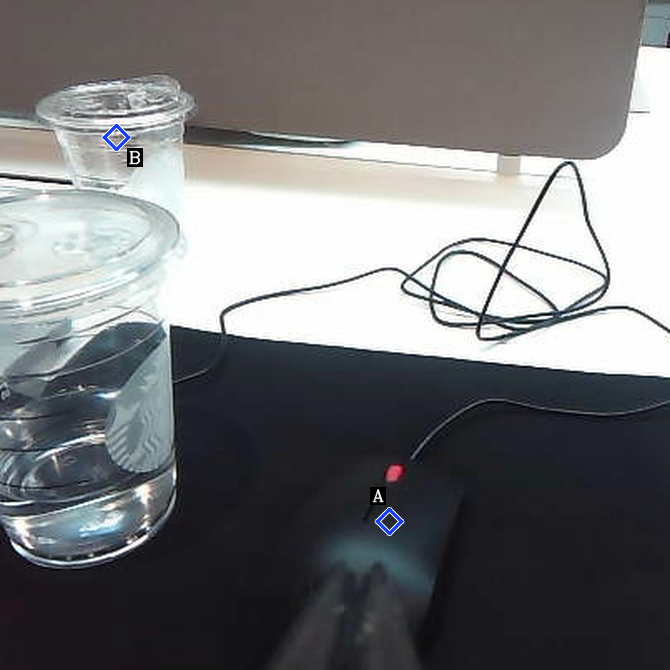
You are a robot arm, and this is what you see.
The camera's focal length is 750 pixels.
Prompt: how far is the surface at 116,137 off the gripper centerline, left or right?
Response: 7.6 inches left

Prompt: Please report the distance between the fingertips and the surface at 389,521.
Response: 7.4 inches

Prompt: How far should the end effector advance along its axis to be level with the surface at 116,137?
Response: 15.1 inches

